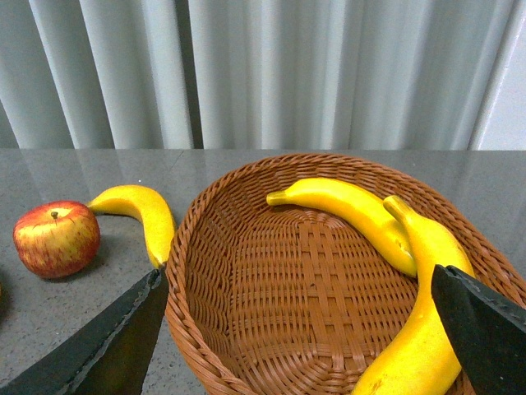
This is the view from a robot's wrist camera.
Input: Would light from a torch held at the banana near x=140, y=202 have to travel right or left across the picture to reach the apple?
Output: left
Input: Is the strip of image to the left of the banana narrower than the strip to its right?
Output: yes
Input: To blur out the apple for privacy, which half of the image can stay sharp, left or right?
Output: right
